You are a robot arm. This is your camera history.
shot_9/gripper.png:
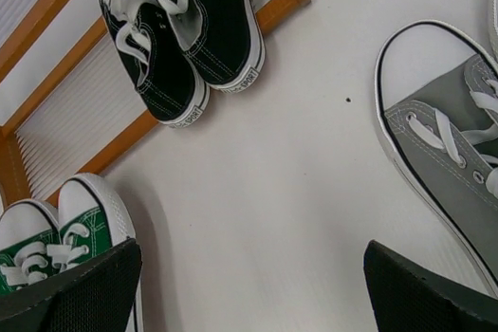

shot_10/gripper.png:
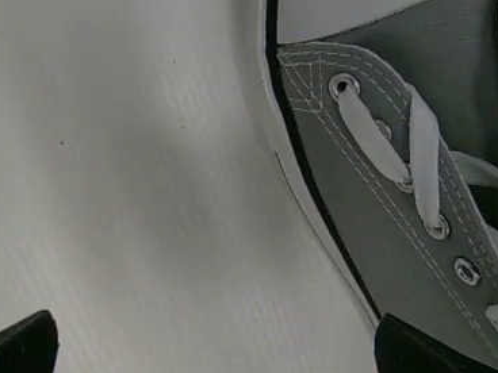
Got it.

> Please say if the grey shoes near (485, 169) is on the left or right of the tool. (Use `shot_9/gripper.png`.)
right
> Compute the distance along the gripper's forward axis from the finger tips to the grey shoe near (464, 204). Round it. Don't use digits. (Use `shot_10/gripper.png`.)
two centimetres
